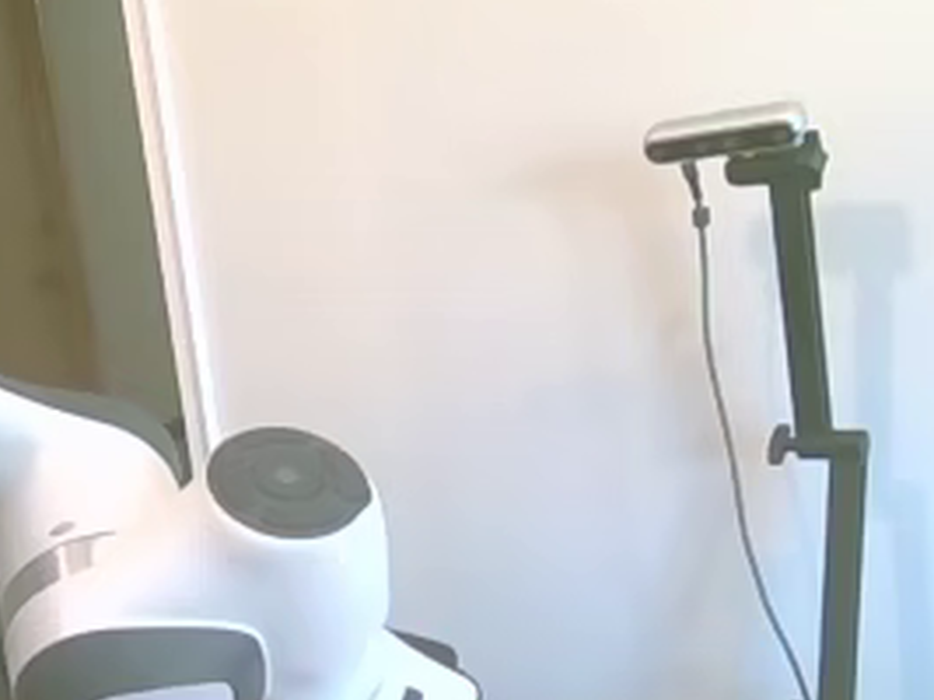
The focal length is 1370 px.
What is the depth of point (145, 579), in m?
0.574
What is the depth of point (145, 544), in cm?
57.9
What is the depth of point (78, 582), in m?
0.583
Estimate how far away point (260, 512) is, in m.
0.562
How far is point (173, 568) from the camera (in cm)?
57.2
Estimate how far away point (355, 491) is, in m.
0.580
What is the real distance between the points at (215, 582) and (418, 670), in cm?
15.7
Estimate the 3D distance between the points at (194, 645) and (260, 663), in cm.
3.6
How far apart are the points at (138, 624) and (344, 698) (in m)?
0.120
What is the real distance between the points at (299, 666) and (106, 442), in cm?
14.0
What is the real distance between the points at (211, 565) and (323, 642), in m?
0.067
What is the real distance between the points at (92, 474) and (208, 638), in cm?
10.3
